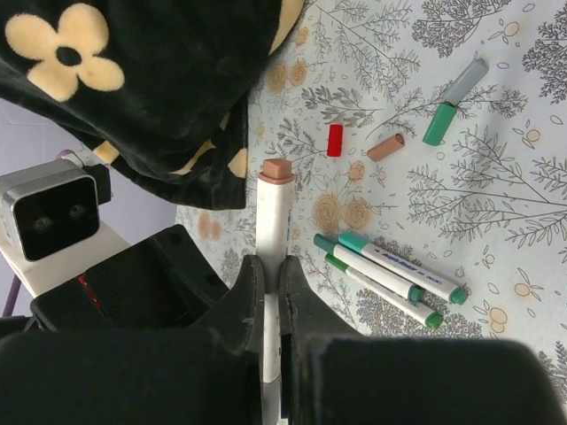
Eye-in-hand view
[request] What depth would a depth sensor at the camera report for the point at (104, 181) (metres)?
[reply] 0.213 metres.
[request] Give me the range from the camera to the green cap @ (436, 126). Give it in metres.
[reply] 0.281 metres.
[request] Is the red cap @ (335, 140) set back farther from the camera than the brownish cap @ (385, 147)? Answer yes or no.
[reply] Yes.
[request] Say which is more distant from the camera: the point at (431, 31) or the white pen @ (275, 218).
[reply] The point at (431, 31).
